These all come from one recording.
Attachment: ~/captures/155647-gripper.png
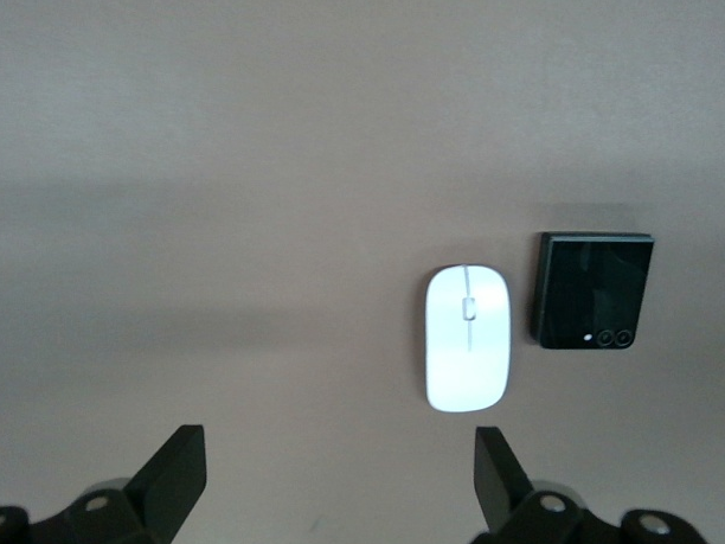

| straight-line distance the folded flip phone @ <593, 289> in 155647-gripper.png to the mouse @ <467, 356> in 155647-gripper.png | 10.0 cm. |
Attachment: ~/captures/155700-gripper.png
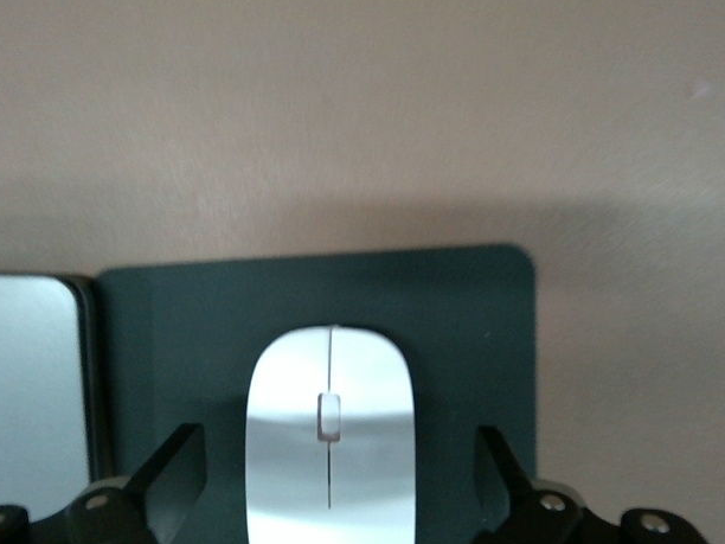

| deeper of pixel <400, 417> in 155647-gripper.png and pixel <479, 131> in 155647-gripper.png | Pixel <400, 417> in 155647-gripper.png. |
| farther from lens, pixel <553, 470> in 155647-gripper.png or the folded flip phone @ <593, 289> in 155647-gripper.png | Pixel <553, 470> in 155647-gripper.png. |
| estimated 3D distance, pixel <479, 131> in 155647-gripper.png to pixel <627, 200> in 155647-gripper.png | 11.5 cm. |
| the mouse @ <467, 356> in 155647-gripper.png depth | 31.4 cm. |
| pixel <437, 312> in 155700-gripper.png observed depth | 16.6 cm. |
